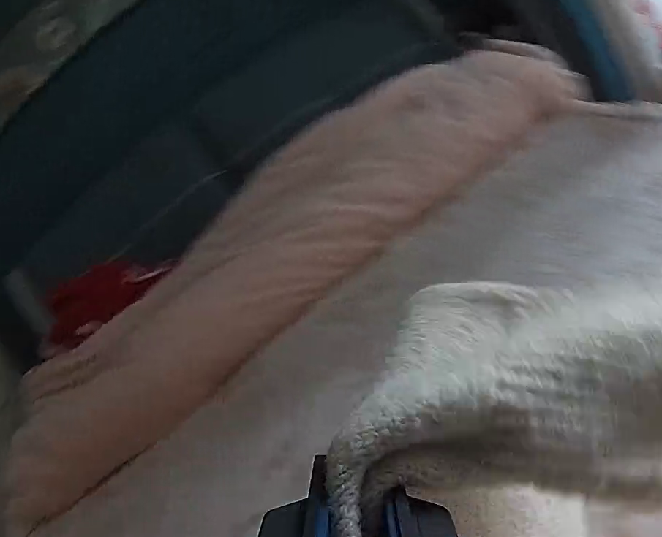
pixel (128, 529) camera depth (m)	0.540
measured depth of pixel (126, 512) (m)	0.585
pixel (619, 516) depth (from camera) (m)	0.204
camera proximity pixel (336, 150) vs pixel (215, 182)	pixel (336, 150)
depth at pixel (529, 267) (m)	0.517
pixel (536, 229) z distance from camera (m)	0.586
